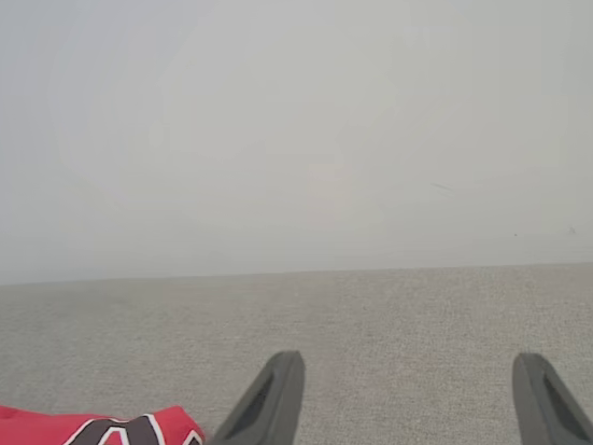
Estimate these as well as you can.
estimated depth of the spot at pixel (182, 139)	685 mm
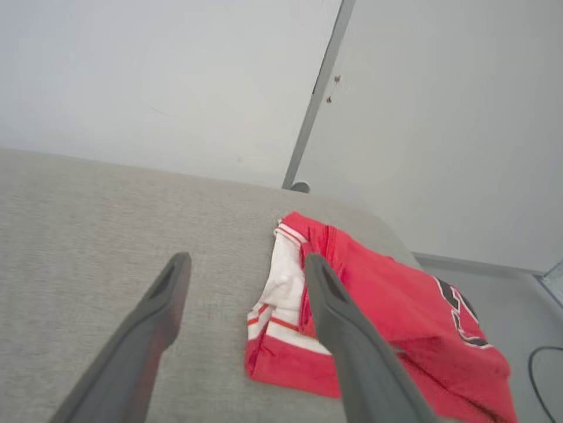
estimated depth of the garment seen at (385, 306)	193 mm
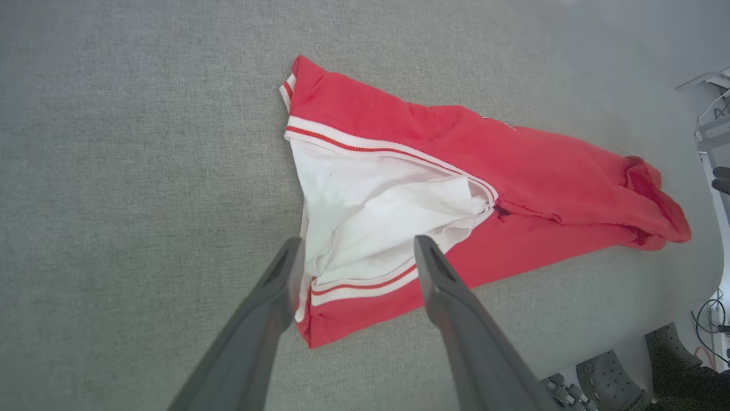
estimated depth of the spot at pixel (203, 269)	179 mm
